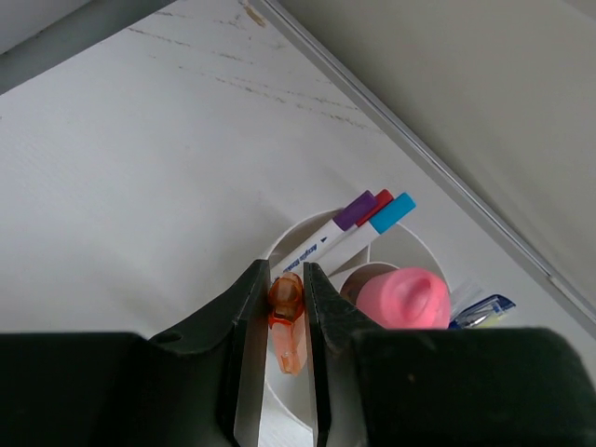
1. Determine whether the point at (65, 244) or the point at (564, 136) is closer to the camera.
the point at (65, 244)
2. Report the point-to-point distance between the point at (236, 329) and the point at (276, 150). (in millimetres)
293 mm
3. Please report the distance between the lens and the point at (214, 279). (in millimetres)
301 mm
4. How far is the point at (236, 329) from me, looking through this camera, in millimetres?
80 mm
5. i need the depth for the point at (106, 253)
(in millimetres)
280 mm
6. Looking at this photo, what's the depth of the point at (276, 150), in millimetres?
356 mm
